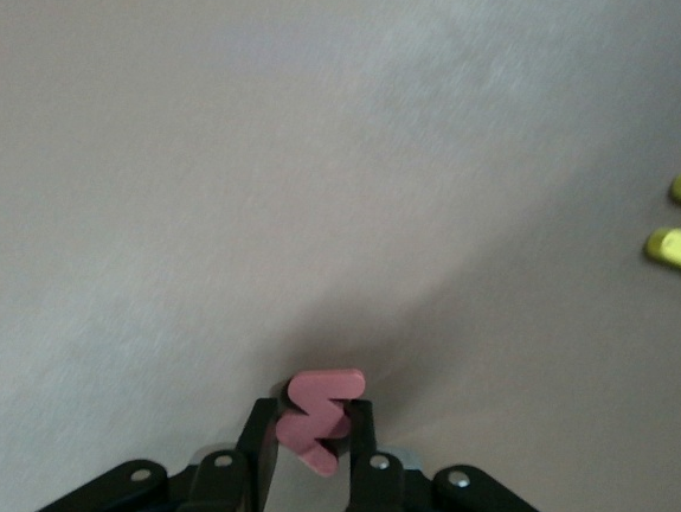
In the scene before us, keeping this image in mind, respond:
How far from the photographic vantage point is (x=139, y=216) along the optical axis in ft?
0.516

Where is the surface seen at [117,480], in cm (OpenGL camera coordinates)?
(-5.2, -5.3, -10.6)

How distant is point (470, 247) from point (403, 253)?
0.075 ft

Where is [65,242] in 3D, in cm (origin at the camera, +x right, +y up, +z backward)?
(-9.6, 0.5, -15.9)

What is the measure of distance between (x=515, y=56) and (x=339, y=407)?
128 mm

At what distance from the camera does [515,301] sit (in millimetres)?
155

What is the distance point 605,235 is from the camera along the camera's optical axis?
15.3cm

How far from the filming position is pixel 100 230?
0.519ft

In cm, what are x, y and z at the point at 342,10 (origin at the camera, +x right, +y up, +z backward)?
(0.1, 8.1, -15.2)

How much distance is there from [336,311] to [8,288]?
0.116m

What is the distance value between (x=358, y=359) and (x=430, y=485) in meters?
0.052

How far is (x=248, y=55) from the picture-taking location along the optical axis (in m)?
0.153

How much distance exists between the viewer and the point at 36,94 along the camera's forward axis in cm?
15.6

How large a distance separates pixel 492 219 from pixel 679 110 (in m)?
0.070

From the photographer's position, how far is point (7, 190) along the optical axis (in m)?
0.158

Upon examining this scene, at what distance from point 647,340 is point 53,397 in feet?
0.686

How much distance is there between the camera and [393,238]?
0.155 meters

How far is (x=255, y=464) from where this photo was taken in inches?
4.85
